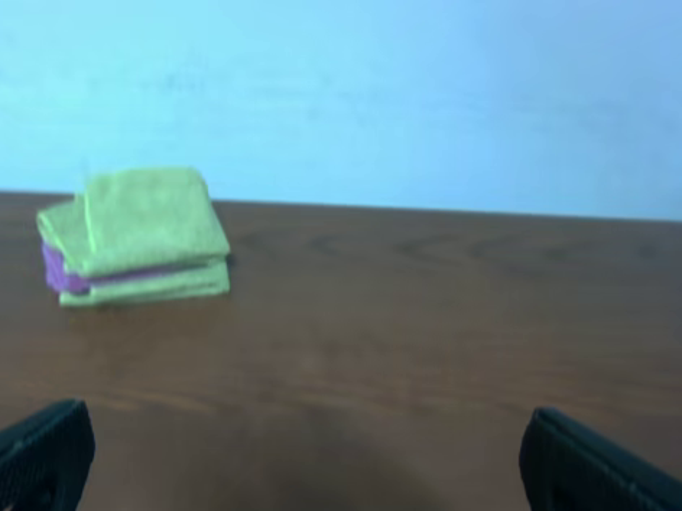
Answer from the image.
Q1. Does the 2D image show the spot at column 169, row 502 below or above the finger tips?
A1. below

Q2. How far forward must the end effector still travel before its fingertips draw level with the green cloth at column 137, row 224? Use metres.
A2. 0.368 m

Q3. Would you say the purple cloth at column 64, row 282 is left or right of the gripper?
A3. left

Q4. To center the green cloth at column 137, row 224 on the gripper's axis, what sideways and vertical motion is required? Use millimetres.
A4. left: 167 mm and down: 102 mm

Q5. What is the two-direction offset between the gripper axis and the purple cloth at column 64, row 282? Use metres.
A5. left: 0.229 m and down: 0.142 m

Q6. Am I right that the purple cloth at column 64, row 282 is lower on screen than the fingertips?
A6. no

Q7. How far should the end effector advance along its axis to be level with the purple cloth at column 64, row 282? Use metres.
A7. 0.319 m

